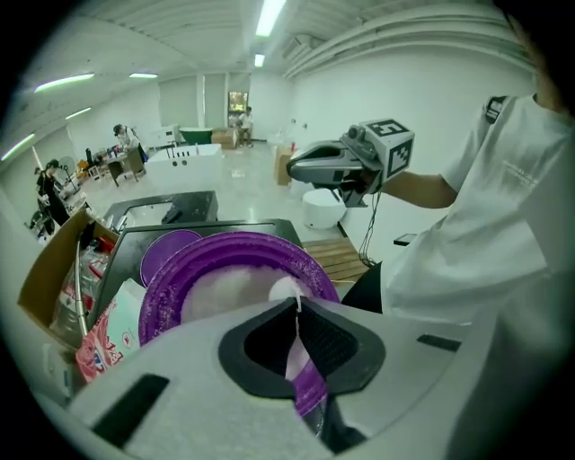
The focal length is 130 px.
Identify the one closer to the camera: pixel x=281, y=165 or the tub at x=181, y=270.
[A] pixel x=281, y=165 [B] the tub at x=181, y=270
B
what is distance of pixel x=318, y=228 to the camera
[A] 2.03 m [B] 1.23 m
A
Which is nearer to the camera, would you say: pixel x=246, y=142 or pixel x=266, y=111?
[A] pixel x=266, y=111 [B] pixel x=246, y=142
A
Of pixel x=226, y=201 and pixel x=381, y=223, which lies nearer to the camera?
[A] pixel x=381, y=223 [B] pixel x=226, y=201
A
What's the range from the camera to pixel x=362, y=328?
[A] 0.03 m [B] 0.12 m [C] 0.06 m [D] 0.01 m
C
